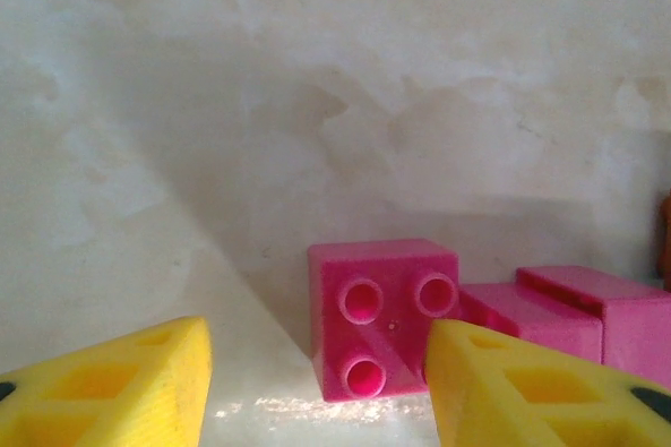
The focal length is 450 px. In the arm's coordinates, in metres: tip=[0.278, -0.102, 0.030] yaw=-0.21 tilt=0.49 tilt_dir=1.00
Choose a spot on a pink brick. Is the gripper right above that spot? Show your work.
Pink brick: at (383, 317)
Spot straight below the gripper: (319, 341)
Offset right in the picture ≈ 0.013 m
Offset up in the picture ≈ 0.006 m
Picture right, in the arm's axes = (cos(yaw), sin(yaw)) = (cos(-0.21), sin(-0.21)) = (0.978, -0.208)
Picture up, in the arm's axes = (-sin(yaw), cos(yaw)) = (0.208, 0.978)
Move = offset right × picture right + offset up × picture up = 0.013 × (0.978, -0.208) + 0.006 × (0.208, 0.978) = (0.014, 0.003) m
New position = tip + move = (0.278, -0.102) + (0.014, 0.003) = (0.292, -0.099) m
Length of the move = √(0.014² + 0.003²) = 0.014 m
Lined up (within 0.02 m)? 0.014 < 0.02, so yes
